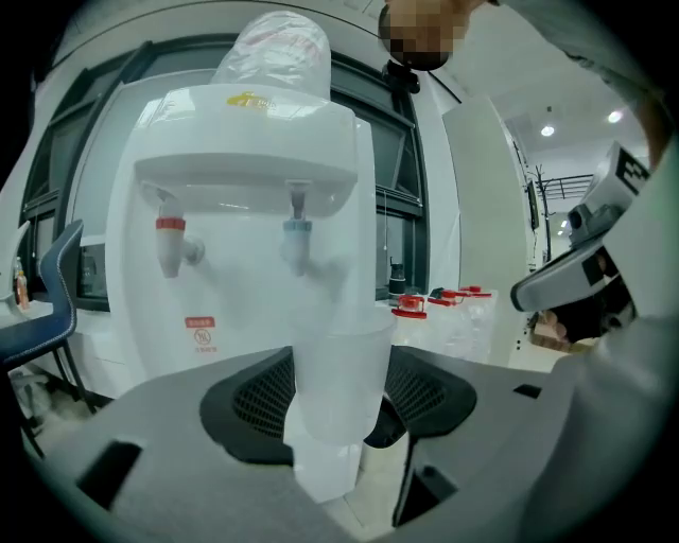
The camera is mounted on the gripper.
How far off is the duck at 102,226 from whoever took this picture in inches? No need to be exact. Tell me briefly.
No duck in view, so I can't say.
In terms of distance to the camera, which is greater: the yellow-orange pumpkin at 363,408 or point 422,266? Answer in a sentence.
I'd need a view that shows the yellow-orange pumpkin, and this one doesn't.
